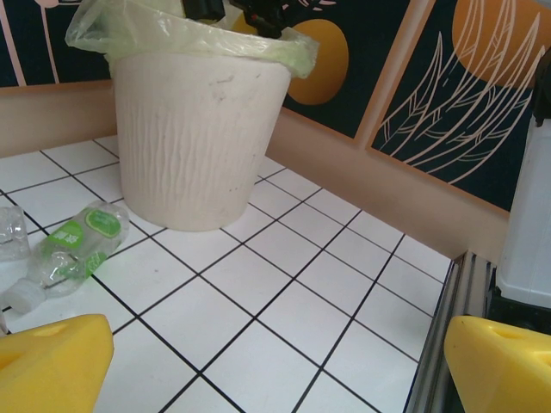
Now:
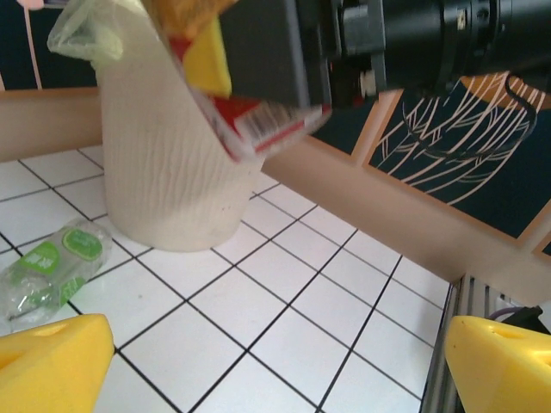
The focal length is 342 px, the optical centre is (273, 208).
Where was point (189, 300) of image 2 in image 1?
[201, 274]
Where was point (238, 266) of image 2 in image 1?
[246, 244]
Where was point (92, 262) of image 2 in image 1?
[112, 239]
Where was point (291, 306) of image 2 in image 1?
[296, 280]
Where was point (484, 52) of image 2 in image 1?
moved
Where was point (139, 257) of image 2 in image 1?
[153, 236]
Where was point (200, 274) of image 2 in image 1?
[210, 251]
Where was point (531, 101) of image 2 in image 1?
[528, 79]
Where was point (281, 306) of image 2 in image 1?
[287, 280]
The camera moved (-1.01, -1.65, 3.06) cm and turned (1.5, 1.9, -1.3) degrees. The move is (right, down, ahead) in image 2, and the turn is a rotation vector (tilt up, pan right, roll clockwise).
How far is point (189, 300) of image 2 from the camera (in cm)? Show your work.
In image 1: (201, 274)
Lens distortion: small
With the camera's turn undone = (201, 274) rotated by (-1.5, -1.9, 1.3) degrees = (187, 282)
Shift in y = 282 - 300 = -18 px
Pixels from centre = 282 - 208 = 74 px
Depth = (focal length × move down - pixels from centre × move ahead) / shift = (342 × (-1.65) - 74 × 3.06) / (-18) = (-564.3 - 226.44) / (-18) = -790.74 / (-18) = 43.9 cm
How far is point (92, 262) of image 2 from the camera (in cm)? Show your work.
In image 1: (112, 239)
Lens distortion: small
With the camera's turn undone = (112, 239) rotated by (-1.5, -1.9, 1.3) degrees = (97, 245)
Shift in y = 245 - 262 = -17 px
Pixels from centre = 245 - 208 = 37 px
Depth = (focal length × move down - pixels from centre × move ahead) / shift = (342 × (-1.65) - 37 × 3.06) / (-17) = (-564.3 - 113.22) / (-17) = -677.52 / (-17) = 39.9 cm
